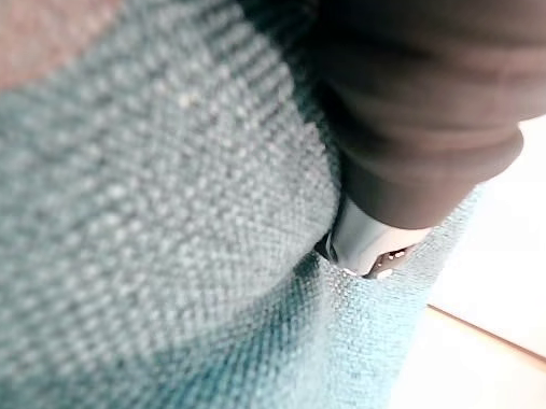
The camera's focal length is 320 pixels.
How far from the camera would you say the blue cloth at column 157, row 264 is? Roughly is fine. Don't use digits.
Fifty-seven millimetres
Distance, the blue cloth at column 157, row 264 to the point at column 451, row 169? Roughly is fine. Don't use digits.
Sixty-six millimetres
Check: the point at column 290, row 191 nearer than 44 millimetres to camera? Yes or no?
No
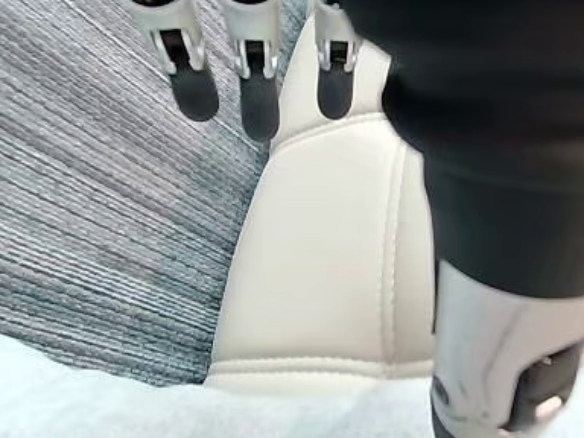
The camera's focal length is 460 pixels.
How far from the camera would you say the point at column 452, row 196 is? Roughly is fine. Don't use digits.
Sixty millimetres
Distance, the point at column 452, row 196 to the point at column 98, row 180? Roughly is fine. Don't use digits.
Three hundred twenty-six millimetres
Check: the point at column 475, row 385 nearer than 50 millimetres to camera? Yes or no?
No
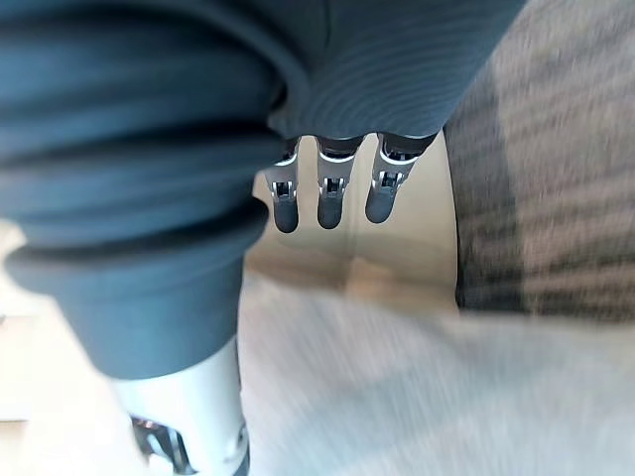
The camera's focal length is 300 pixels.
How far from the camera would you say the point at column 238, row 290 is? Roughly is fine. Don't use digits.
Sixty-seven millimetres
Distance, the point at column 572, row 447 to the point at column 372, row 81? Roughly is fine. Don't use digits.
One hundred seventy-one millimetres
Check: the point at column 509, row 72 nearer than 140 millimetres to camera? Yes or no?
No
